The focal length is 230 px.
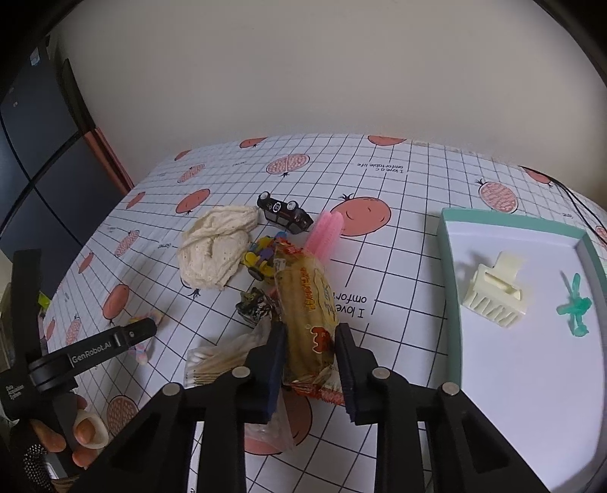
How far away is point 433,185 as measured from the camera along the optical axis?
0.839 ft

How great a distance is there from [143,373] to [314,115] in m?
0.51

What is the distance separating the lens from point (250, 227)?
253 millimetres

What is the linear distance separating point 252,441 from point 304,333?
0.11 m

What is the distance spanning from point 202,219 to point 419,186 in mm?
260

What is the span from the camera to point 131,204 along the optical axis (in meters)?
0.48

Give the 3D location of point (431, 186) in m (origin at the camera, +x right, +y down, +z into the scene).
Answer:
(0.157, -0.104, 0.255)

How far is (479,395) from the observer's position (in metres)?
0.12

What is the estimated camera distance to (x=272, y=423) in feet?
0.39

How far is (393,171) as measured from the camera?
28.8 cm

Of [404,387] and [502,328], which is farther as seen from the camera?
[502,328]

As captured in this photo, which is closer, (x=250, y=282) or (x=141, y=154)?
(x=250, y=282)

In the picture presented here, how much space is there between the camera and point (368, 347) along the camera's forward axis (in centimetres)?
16.5

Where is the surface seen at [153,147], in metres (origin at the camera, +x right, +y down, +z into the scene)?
(-0.675, -0.524, 0.754)

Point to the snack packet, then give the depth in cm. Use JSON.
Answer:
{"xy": [307, 314], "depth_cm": 12.0}

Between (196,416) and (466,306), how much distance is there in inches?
7.56

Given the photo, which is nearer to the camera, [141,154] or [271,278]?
[271,278]

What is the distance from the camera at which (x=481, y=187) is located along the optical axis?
0.24m
